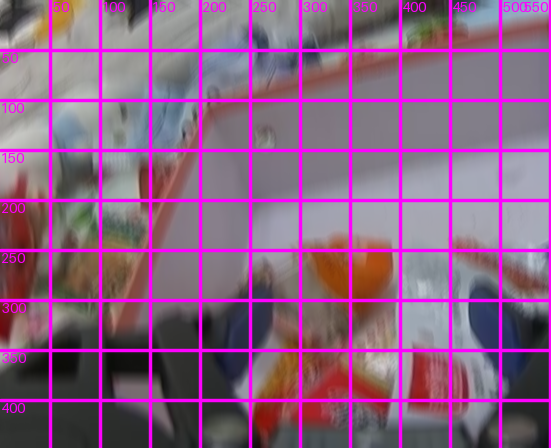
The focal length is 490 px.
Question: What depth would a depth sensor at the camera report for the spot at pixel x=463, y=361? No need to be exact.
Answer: around 201 mm

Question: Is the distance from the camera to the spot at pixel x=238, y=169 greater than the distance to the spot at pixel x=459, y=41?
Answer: yes

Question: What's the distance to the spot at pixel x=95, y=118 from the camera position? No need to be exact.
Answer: around 628 mm

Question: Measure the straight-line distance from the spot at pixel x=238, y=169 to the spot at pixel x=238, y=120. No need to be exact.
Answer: around 50 mm

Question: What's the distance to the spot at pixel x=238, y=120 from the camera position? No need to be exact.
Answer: around 421 mm

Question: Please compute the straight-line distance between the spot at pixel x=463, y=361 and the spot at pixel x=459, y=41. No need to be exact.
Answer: around 265 mm

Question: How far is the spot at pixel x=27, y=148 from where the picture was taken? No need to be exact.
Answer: around 590 mm

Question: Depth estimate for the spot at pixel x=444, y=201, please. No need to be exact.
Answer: around 386 mm

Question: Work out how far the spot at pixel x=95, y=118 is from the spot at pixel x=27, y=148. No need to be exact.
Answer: around 104 mm

